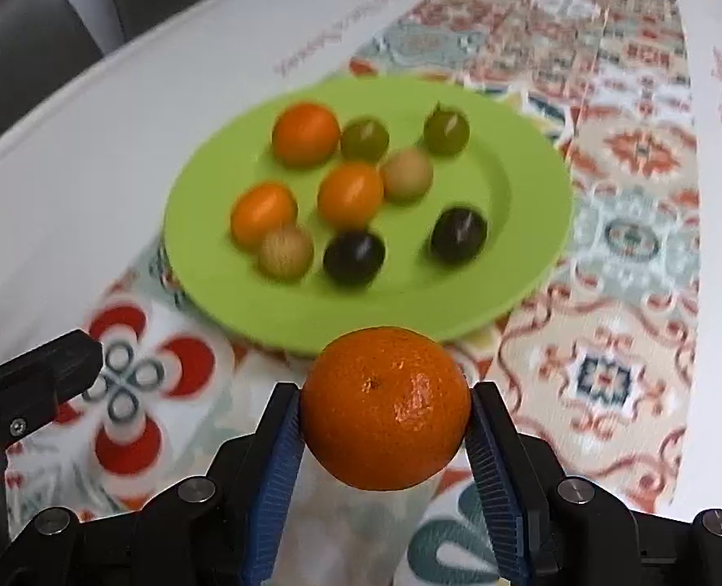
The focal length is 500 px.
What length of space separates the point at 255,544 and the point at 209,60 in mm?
464

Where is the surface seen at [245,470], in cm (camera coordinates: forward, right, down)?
(8.3, -2.0, 3.1)

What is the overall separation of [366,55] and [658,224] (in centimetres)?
28.0

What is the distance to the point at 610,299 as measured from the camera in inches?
8.72

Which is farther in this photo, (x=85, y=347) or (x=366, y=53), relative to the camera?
(x=366, y=53)

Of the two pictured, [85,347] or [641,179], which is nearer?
[85,347]

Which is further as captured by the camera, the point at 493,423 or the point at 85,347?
the point at 85,347

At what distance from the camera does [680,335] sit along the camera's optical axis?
0.203 meters

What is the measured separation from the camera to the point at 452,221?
0.224 metres

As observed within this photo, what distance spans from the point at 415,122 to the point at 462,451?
210 millimetres

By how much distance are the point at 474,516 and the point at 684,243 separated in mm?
189

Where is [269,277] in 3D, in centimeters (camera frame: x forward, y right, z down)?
(23.5, -4.3, -0.7)

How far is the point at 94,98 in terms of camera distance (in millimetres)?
419

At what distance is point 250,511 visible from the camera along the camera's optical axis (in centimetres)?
7.3

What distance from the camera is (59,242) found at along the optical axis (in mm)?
287

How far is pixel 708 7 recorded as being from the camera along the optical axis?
49.2cm

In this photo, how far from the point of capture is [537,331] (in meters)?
0.215

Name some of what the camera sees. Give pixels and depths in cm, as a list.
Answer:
- orange [385,407]: 10.4 cm
